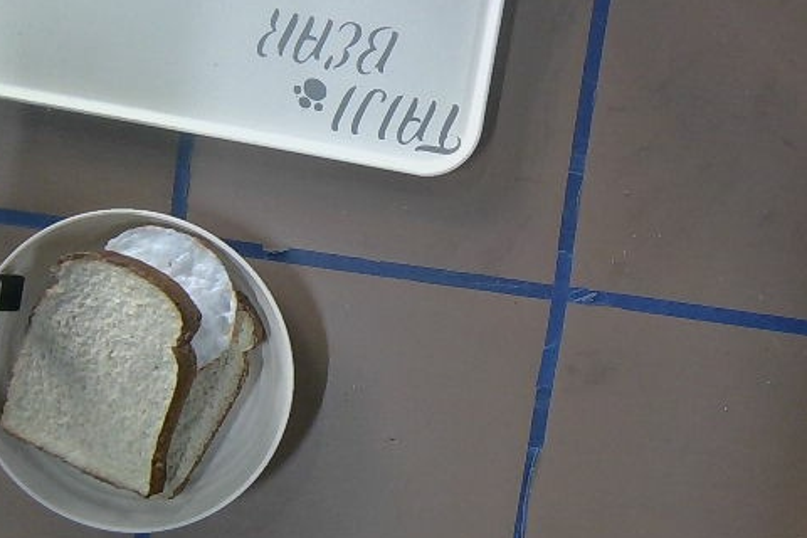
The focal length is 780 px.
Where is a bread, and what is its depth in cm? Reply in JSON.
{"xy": [105, 367], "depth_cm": 45.9}
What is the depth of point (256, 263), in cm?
49.4
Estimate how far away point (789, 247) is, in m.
0.497
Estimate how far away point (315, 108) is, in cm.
48.5
